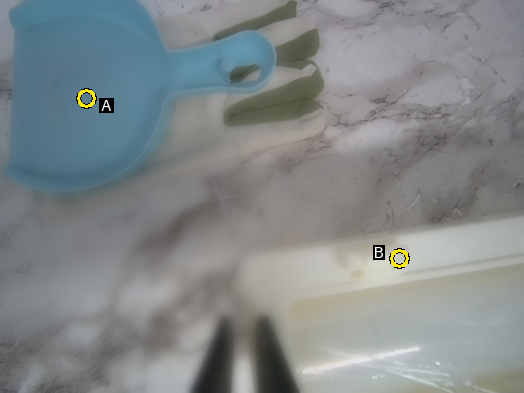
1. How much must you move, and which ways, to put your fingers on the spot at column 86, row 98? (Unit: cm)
Left: 12.1 cm, up: 7.7 cm, forward: 12.6 cm.
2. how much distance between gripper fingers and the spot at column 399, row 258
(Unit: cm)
About 7.6 cm.
